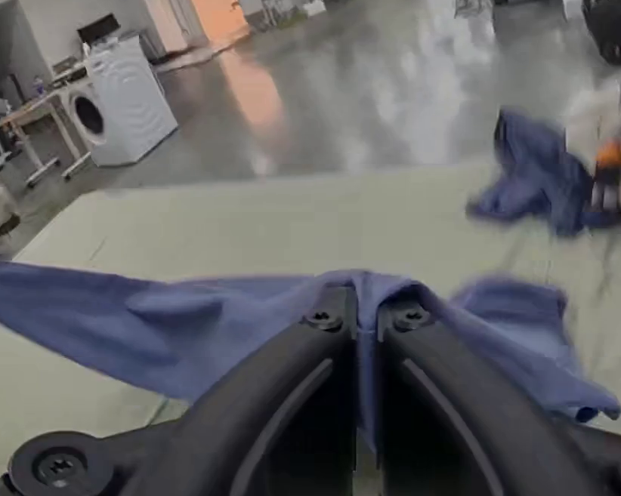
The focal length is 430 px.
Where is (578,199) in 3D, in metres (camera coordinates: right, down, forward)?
(0.413, -0.053, 0.582)

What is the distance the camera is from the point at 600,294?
0.48 m

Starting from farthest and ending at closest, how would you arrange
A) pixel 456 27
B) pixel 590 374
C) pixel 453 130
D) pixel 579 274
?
1. pixel 456 27
2. pixel 453 130
3. pixel 579 274
4. pixel 590 374

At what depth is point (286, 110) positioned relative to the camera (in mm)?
2892

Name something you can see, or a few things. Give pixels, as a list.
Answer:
- sleeve (524,335)

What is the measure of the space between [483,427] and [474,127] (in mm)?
1958

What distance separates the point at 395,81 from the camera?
260.4 cm

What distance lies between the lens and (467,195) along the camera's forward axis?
2.481ft

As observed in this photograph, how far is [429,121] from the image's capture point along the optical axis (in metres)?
2.02

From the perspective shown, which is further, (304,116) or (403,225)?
(304,116)

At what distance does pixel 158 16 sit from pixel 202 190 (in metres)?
6.85

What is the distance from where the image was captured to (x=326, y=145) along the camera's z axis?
88.20 inches

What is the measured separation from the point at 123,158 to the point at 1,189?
1.36 m

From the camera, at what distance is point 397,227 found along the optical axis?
769mm

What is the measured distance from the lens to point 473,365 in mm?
79

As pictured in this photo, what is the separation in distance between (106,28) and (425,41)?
19.922 ft

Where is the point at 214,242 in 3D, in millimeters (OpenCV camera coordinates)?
(-213, -6, 963)

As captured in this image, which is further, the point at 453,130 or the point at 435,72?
the point at 435,72
